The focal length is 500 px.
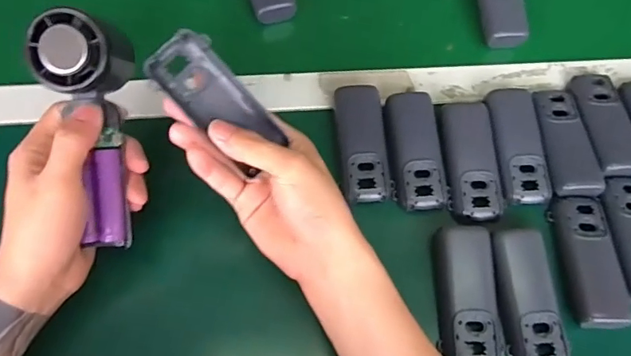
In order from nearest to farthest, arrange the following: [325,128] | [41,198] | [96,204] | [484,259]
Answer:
[41,198] → [96,204] → [484,259] → [325,128]

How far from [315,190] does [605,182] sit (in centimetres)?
26.6

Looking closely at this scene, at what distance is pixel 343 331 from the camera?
0.331 meters

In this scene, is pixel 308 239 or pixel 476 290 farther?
pixel 476 290

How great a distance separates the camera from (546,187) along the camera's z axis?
42.0 cm

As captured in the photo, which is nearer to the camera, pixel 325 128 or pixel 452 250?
pixel 452 250

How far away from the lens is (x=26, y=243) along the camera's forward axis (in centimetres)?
31.7

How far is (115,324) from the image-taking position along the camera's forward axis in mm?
449

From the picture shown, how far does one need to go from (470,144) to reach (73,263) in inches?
12.84

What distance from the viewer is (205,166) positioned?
0.339 m

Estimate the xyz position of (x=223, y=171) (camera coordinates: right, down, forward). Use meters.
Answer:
(-0.065, -0.005, 0.352)

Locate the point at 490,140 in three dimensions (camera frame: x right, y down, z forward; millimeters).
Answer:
(153, -33, 434)

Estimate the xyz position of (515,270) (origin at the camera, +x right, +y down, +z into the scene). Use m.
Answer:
(0.156, 0.072, 0.388)

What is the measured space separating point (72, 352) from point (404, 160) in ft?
1.060

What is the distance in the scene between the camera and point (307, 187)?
1.042ft

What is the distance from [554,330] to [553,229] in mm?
86

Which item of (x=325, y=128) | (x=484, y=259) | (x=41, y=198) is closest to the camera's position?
(x=41, y=198)

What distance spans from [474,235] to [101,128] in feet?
0.949

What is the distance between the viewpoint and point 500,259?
393mm

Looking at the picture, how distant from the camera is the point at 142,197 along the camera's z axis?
36.8 cm

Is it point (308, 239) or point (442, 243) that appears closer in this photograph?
point (308, 239)

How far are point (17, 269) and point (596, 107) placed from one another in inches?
18.87

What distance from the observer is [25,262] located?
0.318 m
